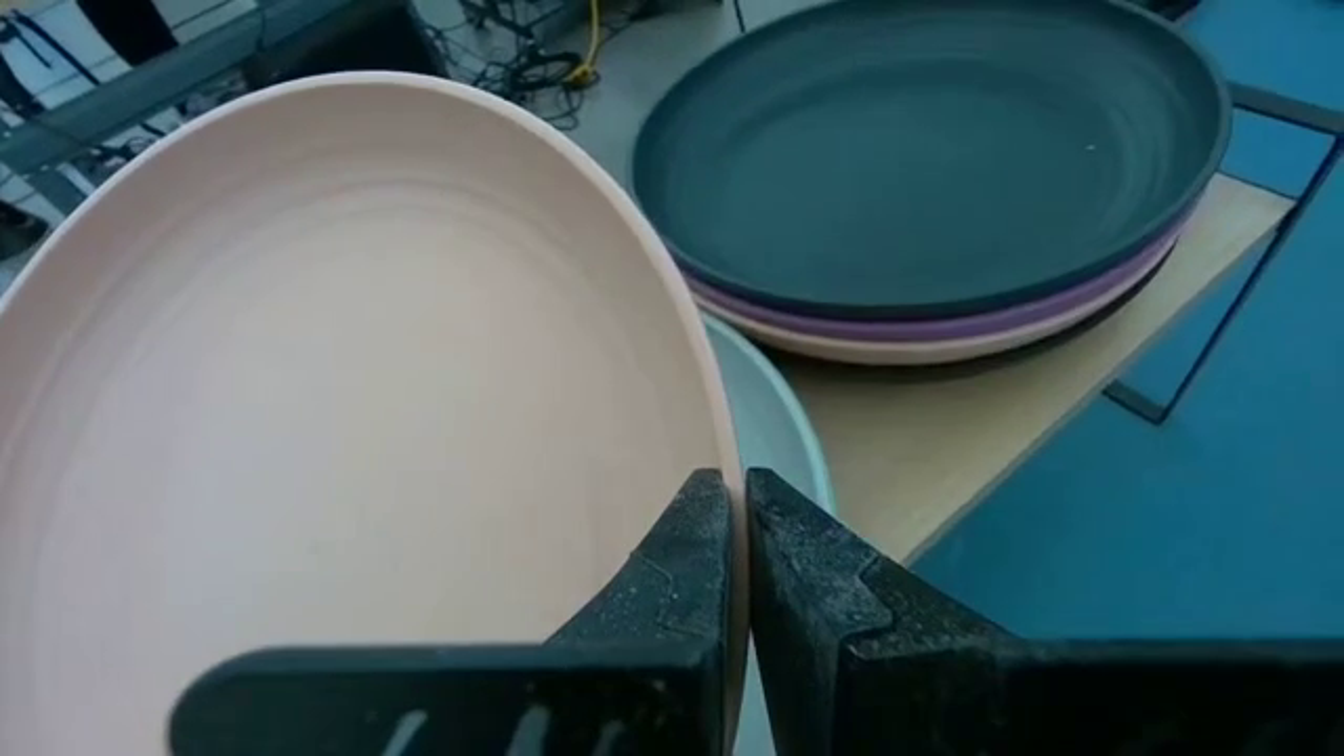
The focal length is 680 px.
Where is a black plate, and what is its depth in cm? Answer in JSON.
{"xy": [916, 158], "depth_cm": 26.5}
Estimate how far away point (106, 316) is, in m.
0.15
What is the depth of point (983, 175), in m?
0.25
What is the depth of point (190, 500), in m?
0.15
